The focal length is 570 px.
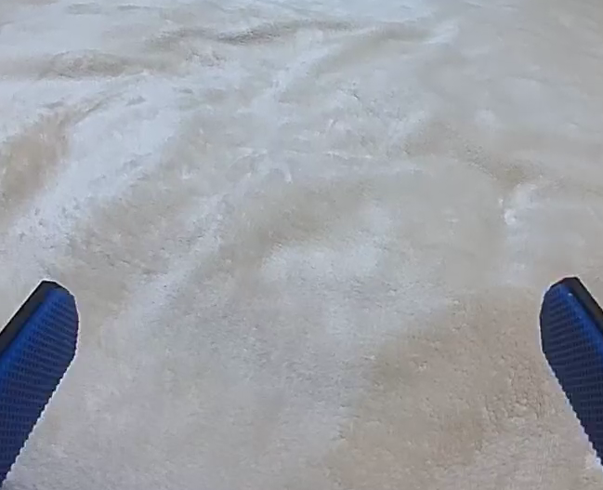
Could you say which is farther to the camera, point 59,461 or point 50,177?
point 50,177

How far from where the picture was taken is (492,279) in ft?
0.92

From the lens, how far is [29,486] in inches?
8.25

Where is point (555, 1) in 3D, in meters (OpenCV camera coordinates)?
(0.368, -0.335, 0.705)

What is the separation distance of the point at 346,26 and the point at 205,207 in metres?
0.29

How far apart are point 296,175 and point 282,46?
18.5 centimetres

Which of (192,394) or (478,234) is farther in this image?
(478,234)

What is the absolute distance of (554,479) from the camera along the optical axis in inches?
8.31

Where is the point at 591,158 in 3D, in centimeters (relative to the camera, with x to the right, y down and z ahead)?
(21.3, -5.6, 37.8)

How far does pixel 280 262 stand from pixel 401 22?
35.9cm

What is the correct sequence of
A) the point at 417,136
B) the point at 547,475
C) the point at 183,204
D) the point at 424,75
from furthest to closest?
the point at 424,75 > the point at 417,136 > the point at 183,204 > the point at 547,475

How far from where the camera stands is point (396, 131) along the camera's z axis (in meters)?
0.38

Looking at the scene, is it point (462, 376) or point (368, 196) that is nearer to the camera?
point (462, 376)

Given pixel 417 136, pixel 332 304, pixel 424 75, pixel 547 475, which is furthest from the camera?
pixel 424 75

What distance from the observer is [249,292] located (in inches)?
10.57

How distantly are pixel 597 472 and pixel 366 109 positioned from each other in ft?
0.94

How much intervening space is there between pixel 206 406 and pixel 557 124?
1.106ft

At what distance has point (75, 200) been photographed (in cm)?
30.0

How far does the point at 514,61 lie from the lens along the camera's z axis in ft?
1.63

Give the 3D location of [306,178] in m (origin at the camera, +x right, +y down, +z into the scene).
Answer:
(0.003, -0.038, 0.327)

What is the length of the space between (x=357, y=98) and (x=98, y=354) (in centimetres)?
26.7

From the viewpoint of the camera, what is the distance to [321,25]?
49.4cm

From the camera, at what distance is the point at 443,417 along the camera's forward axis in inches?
9.03
